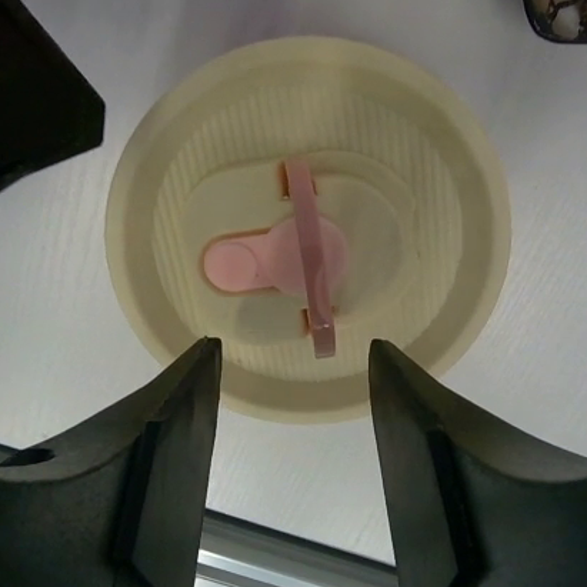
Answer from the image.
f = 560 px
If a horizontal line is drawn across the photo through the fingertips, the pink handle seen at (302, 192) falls above it.
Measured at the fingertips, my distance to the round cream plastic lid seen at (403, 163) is 5.8 cm.
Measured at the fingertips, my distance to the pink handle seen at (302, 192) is 4.3 cm.
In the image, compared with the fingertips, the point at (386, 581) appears lower.
